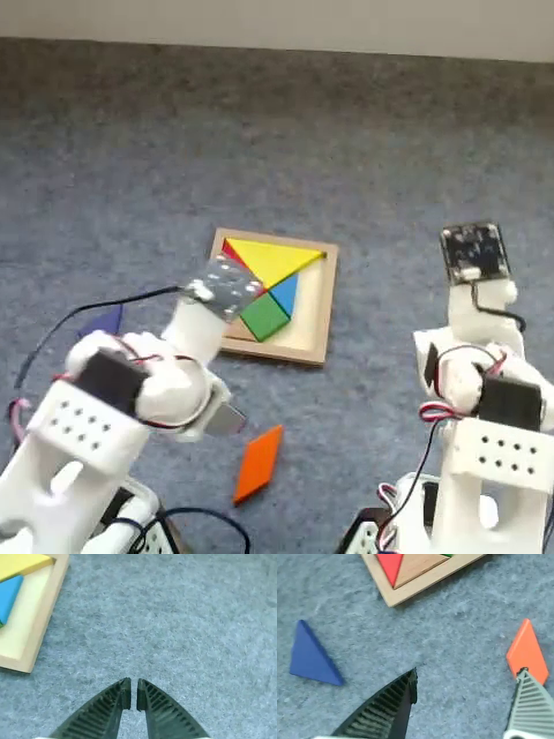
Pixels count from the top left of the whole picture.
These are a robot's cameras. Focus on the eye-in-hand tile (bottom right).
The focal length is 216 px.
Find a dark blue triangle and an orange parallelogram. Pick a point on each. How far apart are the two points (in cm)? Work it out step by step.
Dark blue triangle: at (311, 658), depth ≈ 18.2 cm
Orange parallelogram: at (526, 653), depth ≈ 17.0 cm
Gap in the image plane ≈ 17.5 cm
Depth gap = 18.2 - 17.0 = 1.2 cm
Total distance = √(gap in the image plane² + depth gap²) = √(17.5² + 1.2²) = 17.5 cm
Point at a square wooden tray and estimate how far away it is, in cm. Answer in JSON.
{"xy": [467, 559], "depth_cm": 16.3}
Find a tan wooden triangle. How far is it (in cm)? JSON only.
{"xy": [416, 564], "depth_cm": 16.5}
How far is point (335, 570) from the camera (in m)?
0.180
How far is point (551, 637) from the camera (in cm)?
17.4
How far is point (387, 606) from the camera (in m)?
0.180
